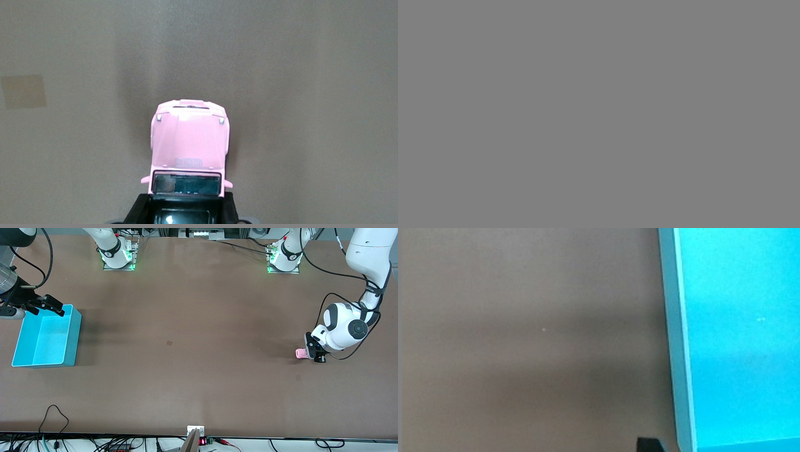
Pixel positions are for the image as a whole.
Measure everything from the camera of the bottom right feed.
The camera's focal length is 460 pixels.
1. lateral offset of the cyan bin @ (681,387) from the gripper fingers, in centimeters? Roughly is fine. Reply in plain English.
Looks like 17 cm right.
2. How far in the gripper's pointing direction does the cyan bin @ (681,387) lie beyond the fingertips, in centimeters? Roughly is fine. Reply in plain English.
About 32 cm along the axis.
